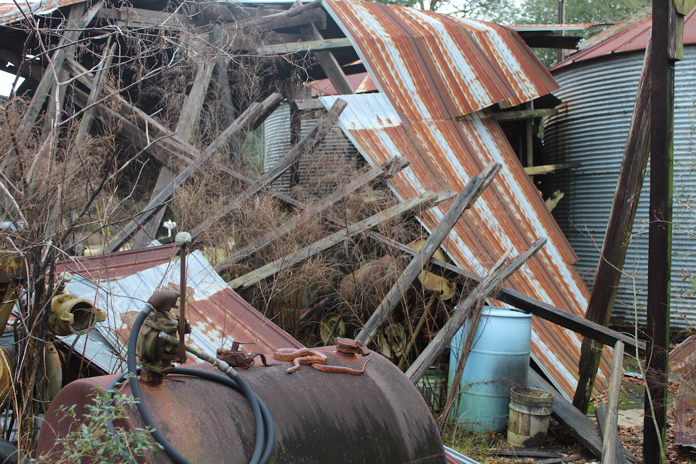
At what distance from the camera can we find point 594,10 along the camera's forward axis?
2225 centimetres

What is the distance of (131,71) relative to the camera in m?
9.99

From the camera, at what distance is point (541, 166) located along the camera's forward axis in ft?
33.7

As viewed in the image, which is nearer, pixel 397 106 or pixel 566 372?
pixel 566 372

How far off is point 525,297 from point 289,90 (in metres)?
6.02

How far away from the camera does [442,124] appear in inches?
322

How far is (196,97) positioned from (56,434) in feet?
22.0

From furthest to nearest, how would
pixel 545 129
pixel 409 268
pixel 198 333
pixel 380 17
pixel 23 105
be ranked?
pixel 545 129
pixel 380 17
pixel 23 105
pixel 409 268
pixel 198 333

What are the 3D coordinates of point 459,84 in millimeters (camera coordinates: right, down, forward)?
(1729, -2300, 8750)

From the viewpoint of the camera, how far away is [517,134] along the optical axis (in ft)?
36.8

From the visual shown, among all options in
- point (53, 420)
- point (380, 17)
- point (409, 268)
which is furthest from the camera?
point (380, 17)

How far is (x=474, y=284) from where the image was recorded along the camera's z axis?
5.69m

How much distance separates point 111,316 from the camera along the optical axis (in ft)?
14.6

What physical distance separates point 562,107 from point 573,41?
1.23 metres

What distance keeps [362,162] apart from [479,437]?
3935mm

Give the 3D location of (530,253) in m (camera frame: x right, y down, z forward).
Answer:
(1.91, 0.23, 5.86)

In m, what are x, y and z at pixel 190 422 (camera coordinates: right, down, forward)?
(-0.63, 0.76, 2.26)

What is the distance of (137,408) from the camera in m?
2.18

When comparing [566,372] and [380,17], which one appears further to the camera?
[380,17]

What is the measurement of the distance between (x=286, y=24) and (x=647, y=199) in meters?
6.43

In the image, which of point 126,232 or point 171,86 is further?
point 171,86

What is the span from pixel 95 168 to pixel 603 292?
621 centimetres

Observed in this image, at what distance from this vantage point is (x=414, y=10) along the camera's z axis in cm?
1052
